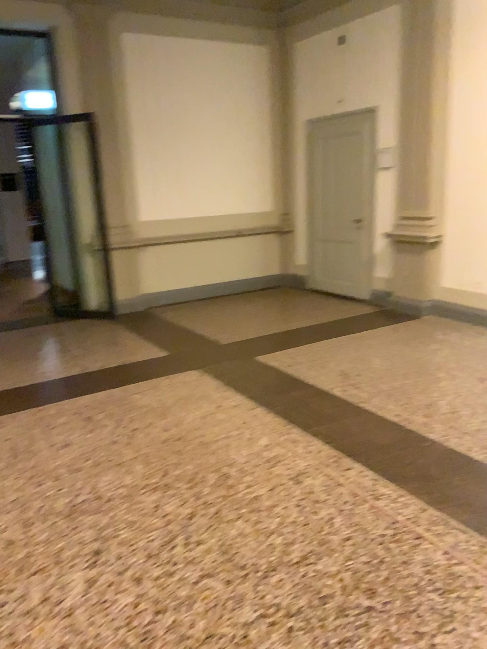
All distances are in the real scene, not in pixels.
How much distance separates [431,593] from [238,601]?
702 millimetres

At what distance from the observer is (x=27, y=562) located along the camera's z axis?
2213 millimetres

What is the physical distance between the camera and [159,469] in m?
2.90

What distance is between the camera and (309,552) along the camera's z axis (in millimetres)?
2203

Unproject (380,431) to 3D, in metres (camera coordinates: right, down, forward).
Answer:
(0.82, 0.68, 3.22)

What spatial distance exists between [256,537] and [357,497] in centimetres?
56

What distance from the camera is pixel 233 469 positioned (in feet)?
9.40

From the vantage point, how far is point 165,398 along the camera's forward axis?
12.6 feet

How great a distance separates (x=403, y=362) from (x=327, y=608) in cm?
275

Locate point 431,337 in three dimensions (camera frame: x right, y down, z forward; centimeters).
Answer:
(173, 18, 496)

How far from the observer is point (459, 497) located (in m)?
2.53

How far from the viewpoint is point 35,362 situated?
185 inches

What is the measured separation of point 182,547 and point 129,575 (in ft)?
0.81

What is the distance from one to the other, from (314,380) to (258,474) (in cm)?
139

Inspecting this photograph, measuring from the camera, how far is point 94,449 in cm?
316

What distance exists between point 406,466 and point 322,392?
110cm

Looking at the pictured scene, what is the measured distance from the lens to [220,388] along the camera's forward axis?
3.99 metres

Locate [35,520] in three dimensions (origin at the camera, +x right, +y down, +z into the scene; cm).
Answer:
(-96, 94, 250)
